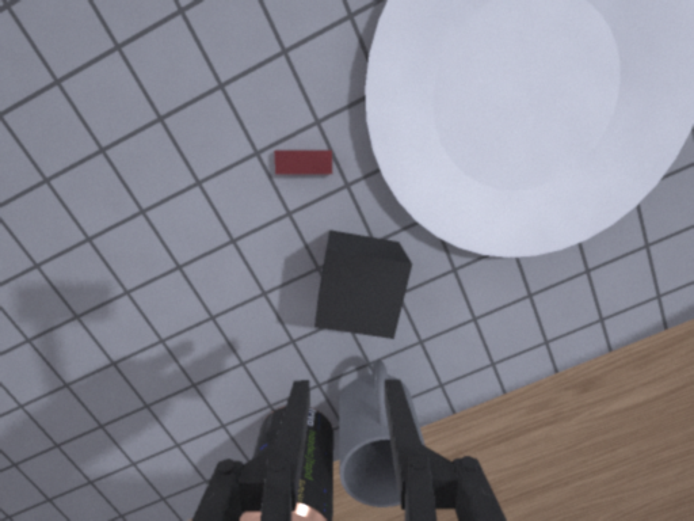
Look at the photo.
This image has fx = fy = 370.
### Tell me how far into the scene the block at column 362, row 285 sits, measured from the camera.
About 26.5 cm

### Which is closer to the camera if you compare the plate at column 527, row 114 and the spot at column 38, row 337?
The plate at column 527, row 114

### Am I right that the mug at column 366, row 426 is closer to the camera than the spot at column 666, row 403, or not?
Yes

